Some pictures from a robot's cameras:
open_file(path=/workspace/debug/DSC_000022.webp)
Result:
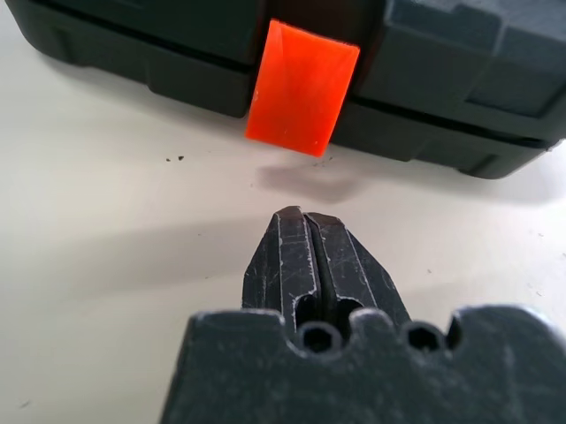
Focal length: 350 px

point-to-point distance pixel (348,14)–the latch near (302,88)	2.6 cm
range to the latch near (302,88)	11.3 cm
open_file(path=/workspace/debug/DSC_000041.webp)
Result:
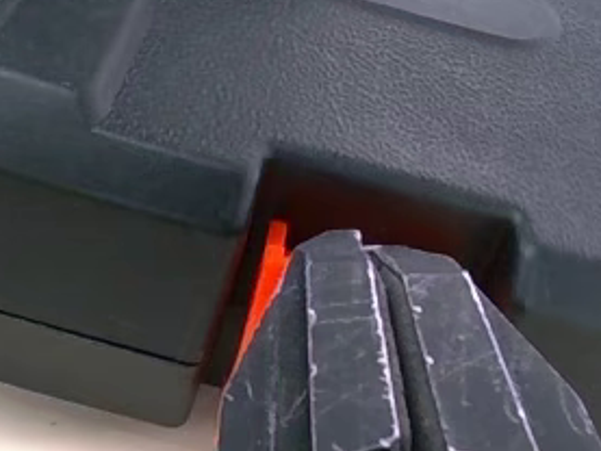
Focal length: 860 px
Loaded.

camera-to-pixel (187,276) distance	11.2 cm
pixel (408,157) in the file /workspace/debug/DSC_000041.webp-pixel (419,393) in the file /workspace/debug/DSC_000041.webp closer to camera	pixel (419,393) in the file /workspace/debug/DSC_000041.webp
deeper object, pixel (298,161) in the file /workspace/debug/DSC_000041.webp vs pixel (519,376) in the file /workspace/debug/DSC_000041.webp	pixel (298,161) in the file /workspace/debug/DSC_000041.webp
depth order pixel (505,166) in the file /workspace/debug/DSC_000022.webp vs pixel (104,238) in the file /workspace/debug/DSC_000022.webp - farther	pixel (505,166) in the file /workspace/debug/DSC_000022.webp
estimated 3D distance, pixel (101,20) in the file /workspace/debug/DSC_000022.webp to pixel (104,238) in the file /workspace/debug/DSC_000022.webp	7.2 cm
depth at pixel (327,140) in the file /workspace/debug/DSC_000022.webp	12.4 cm
